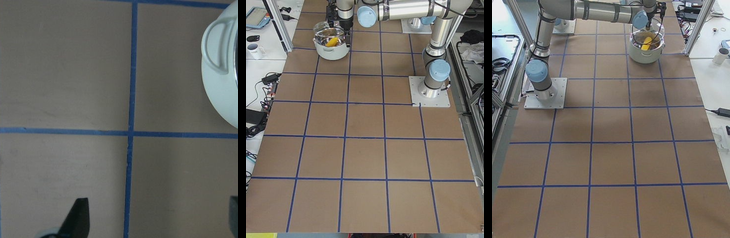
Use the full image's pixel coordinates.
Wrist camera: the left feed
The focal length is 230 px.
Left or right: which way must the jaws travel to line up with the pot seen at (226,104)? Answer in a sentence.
Measured against the claw, the pot seen at (226,104) lies right.

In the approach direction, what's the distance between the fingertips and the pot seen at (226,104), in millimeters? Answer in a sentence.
For the fingertips to be even with the pot seen at (226,104), the arm must advance 186 mm.

